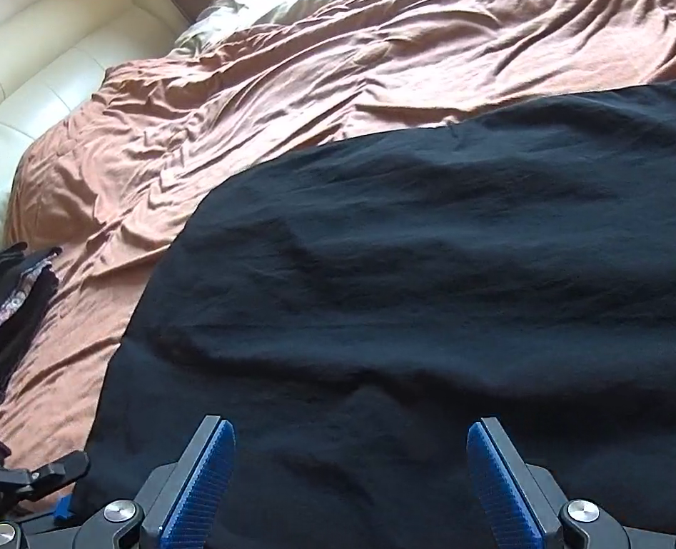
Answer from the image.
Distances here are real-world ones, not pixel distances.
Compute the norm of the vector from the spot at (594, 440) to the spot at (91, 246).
714 mm
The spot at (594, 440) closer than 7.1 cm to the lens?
no
